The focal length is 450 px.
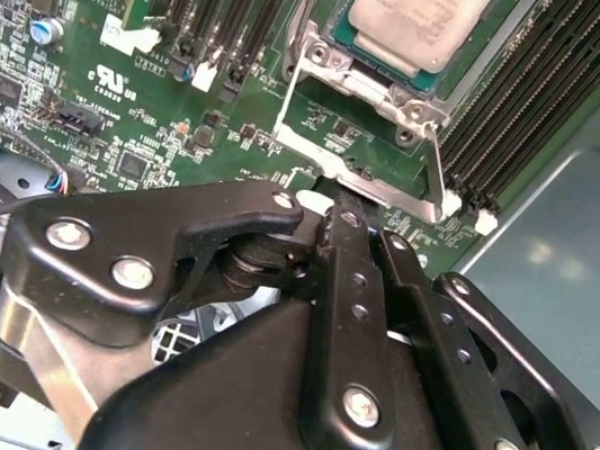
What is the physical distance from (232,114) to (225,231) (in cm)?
10.8

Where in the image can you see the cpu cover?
(379, 185)

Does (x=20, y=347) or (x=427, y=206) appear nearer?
(x=20, y=347)

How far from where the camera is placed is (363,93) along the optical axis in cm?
17.8

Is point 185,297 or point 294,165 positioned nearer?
point 185,297

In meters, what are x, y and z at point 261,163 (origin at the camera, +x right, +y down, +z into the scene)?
(-0.017, -0.028, 0.203)

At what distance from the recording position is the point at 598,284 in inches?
5.96

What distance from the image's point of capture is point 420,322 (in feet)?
0.300

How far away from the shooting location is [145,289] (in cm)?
6.8

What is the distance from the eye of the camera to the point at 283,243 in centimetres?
11.3

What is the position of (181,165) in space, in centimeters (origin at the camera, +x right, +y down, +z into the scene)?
(-5.4, -2.7, 20.6)

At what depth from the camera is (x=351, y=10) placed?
0.160 meters

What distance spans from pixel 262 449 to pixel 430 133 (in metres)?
0.159

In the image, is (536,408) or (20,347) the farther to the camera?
(536,408)

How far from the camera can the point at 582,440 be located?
0.080 m

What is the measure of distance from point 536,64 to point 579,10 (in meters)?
0.023

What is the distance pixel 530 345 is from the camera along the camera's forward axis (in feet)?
0.342

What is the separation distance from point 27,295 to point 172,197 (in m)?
0.033
